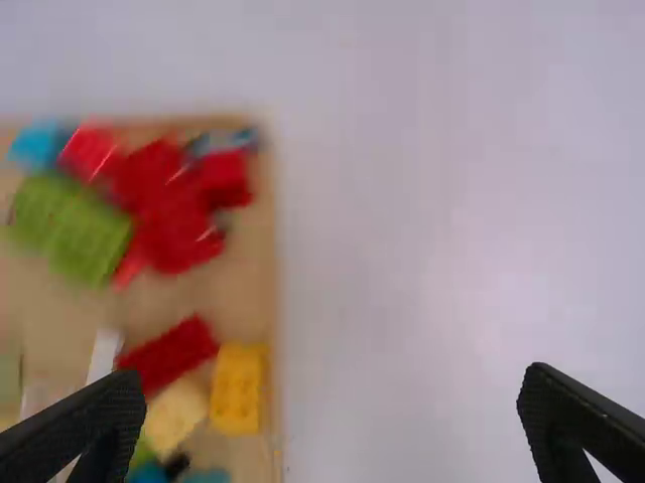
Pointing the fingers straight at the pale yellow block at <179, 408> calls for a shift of 10.5 centimetres left and 14.7 centimetres down.
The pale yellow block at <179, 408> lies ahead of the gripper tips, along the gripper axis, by 12.2 centimetres.
